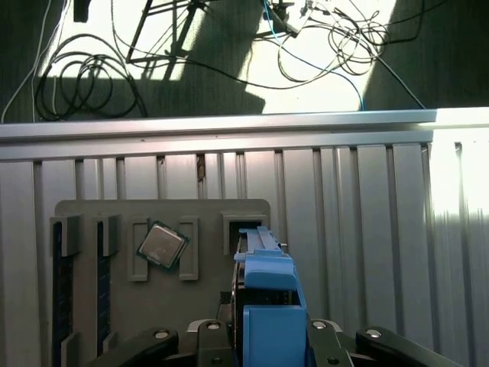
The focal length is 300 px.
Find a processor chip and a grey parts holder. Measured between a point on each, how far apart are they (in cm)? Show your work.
Processor chip: pixel (163, 245), depth ~ 28.3 cm
Grey parts holder: pixel (111, 294), depth ~ 28.7 cm
Offset across the image ~ 7.2 cm
Depth offset = 28.7 - 28.3 = 0.4 cm
Straight-line distance = sqrt(offset across the image**2 + depth offset**2) = sqrt(7.2**2 + 0.4**2) = 7.2 cm
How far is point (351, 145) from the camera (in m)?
0.319
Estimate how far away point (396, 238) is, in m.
0.320
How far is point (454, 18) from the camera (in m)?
1.209
